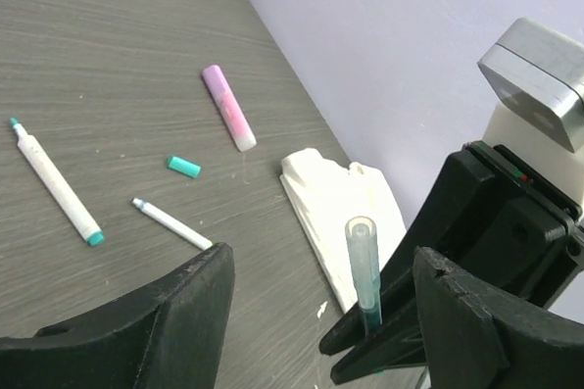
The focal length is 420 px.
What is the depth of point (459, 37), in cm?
64.4
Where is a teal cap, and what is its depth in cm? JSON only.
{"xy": [184, 167], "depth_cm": 41.2}
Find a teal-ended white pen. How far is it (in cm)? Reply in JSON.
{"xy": [54, 181], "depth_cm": 30.7}
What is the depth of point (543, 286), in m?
0.194
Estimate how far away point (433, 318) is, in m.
0.120
